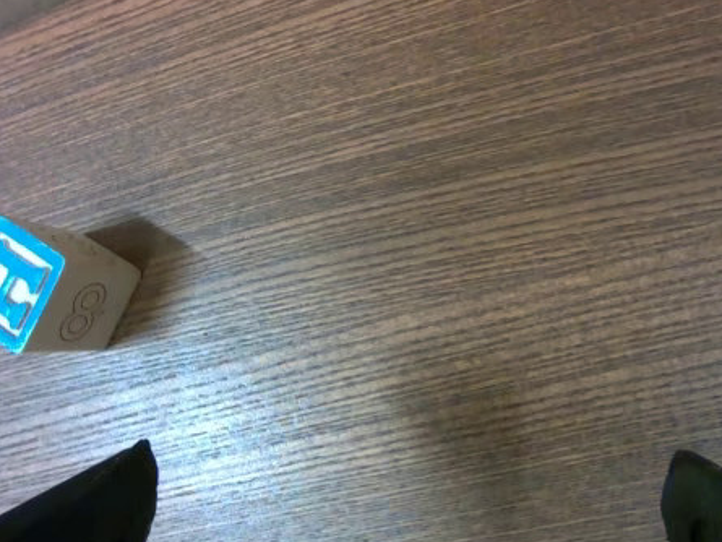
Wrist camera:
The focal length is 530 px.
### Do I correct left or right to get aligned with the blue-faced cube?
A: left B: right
A

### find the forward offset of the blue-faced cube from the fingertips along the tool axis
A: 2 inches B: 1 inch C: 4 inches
A

